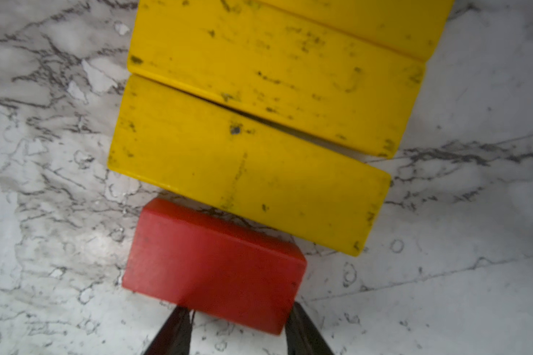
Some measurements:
distance left right from fingers to the red block seen at column 213, row 267? Round it.
Left 0.01 m
